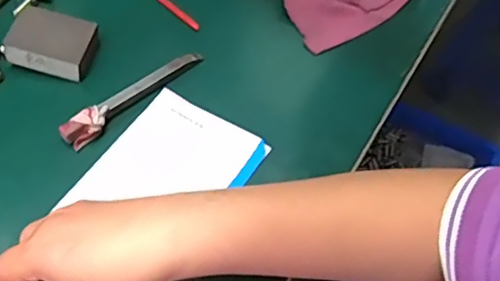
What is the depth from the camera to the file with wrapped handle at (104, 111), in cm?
49.0
